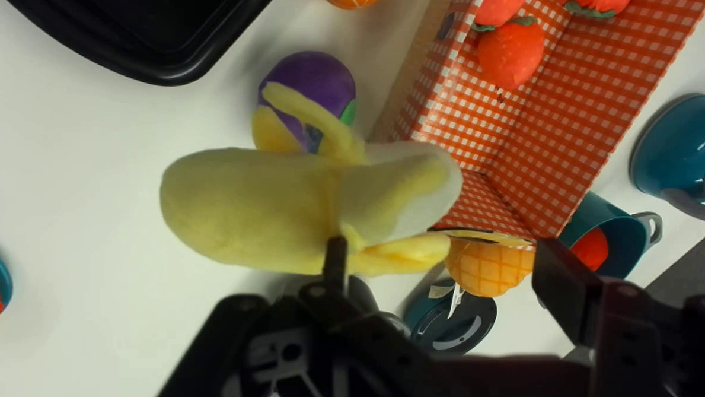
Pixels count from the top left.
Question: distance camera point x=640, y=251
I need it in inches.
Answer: Point x=640, y=251 sits about 18.3in away.

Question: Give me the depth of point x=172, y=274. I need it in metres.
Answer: That's 0.390m.

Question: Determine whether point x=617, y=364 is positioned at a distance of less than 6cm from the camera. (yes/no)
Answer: No

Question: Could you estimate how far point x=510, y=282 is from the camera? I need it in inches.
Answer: Around 16.2in.

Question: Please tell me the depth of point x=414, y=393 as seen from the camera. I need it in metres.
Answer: Around 0.075m.

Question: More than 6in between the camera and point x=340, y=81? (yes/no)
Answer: Yes

